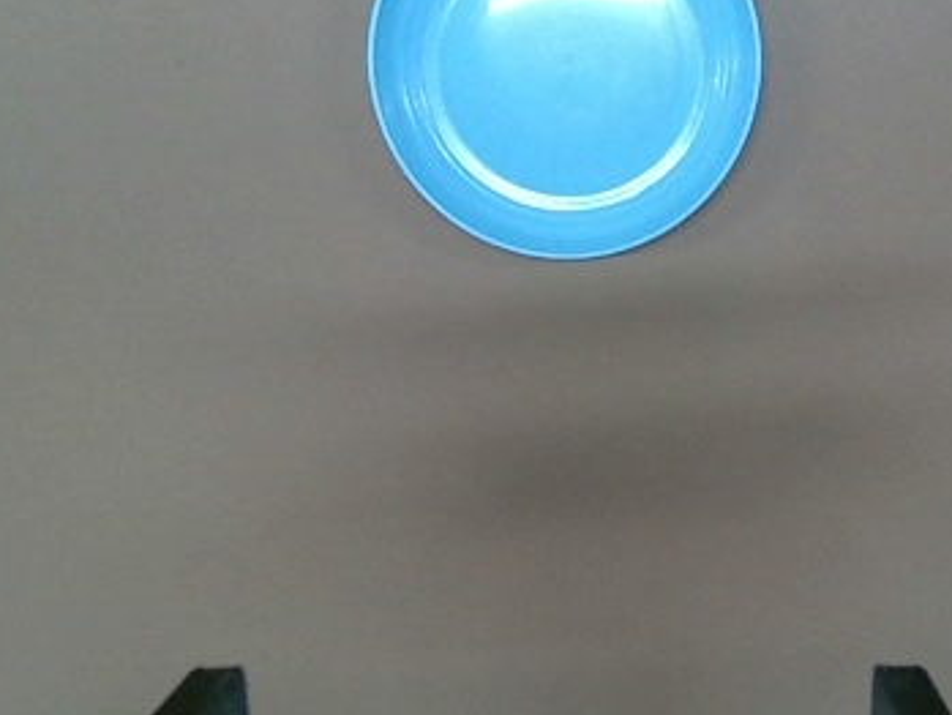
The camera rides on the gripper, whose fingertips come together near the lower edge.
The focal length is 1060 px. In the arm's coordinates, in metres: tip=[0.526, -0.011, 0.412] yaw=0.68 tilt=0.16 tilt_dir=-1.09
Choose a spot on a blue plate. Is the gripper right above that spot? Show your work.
Blue plate: pixel (563, 45)
Where the gripper would land: (633, 225)
Error right in the picture ≈ -0.035 m
Error up in the picture ≈ 0.092 m
Picture right, in the arm's axes = (cos(yaw), sin(yaw)) = (cos(0.68), sin(0.68)) = (0.778, 0.629)
Picture up, in the arm's axes = (-sin(yaw), cos(yaw)) = (-0.629, 0.778)
Move = error right × picture right + error up × picture up = -0.035 × (0.778, 0.629) + 0.092 × (-0.629, 0.778) = (-0.085, 0.050) m
Goal = tip + move = (0.526, -0.011) + (-0.085, 0.050) = (0.441, 0.039) m
Distance to move = √((-0.085)² + 0.050²) = 0.099 m
Lined up (within 0.02 m)? 0.099 ≥ 0.02, so no
